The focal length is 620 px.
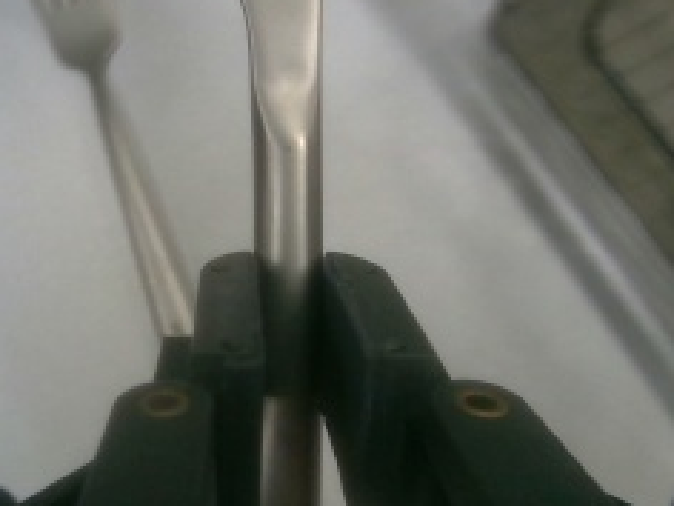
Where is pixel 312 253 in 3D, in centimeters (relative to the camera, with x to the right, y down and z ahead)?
(-0.4, 0.0, 9.3)

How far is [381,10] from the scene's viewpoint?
210mm

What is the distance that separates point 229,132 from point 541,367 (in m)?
0.114

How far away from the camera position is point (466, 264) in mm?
188

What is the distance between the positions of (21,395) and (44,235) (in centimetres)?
5.0

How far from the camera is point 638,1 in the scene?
14.9 cm

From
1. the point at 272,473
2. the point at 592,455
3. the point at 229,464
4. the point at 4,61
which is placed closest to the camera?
the point at 229,464

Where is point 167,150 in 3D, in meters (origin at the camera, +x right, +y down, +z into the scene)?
(-0.055, -0.033, 0.194)

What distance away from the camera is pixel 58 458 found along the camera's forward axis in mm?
167

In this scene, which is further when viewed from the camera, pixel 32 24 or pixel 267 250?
pixel 32 24

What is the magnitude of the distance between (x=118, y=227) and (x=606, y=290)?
0.470 feet

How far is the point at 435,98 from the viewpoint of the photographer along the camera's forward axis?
202 mm

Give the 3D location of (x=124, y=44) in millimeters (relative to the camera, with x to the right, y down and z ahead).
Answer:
(-73, -72, 204)

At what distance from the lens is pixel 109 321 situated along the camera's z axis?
178 mm

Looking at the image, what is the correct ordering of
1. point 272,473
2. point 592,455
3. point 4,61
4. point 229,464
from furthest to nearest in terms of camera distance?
point 4,61 > point 592,455 > point 272,473 > point 229,464

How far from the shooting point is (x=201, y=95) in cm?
20.0

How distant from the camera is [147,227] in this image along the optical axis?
0.187 metres

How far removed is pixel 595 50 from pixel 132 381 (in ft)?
0.499

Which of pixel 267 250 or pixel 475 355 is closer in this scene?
pixel 267 250

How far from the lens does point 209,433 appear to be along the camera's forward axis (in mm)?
59

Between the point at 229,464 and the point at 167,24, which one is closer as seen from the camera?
the point at 229,464

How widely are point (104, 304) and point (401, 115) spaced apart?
0.357ft

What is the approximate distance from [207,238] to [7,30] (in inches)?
4.26
